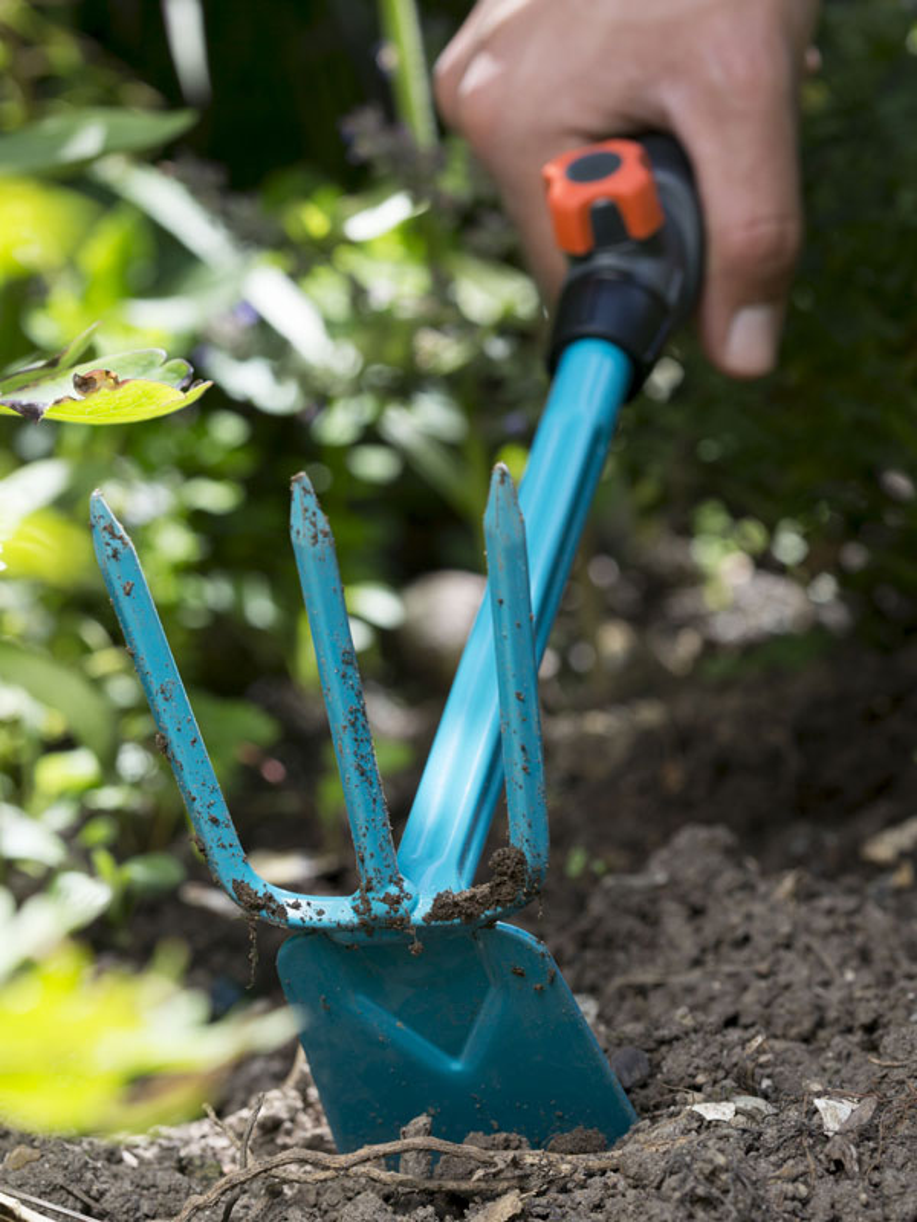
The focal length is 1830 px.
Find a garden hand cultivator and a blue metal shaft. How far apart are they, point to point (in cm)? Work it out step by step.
Garden hand cultivator: at (421, 909), depth ≈ 37.5 cm
Blue metal shaft: at (550, 564), depth ≈ 43.2 cm
Difference in the image plane ≈ 7.8 cm
Depth difference = 43.2 - 37.5 = 5.7 cm
Straight-line distance = √(difference in the image plane² + depth difference²) = √(7.8² + 5.7²) = 9.7 cm
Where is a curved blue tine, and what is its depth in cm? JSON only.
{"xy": [343, 694], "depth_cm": 36.1}
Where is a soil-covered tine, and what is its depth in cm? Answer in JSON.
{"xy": [182, 724], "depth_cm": 36.0}
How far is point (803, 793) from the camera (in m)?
0.56
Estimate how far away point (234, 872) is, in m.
0.37
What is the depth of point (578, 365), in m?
0.48
